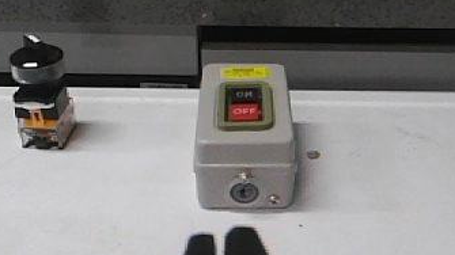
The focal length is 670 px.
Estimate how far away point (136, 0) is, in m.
0.489
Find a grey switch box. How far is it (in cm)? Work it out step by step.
Position in the image: (243, 141)
Edges: (196, 136), (294, 136)
Apparent size = 294 - 196 = 98 px
Actual size ~ 5.5 cm
Distance = focal length * actual size / apparent size = 670 * 5.5 / 98 = 37.6 cm
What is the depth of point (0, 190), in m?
0.415
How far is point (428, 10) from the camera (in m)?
0.476
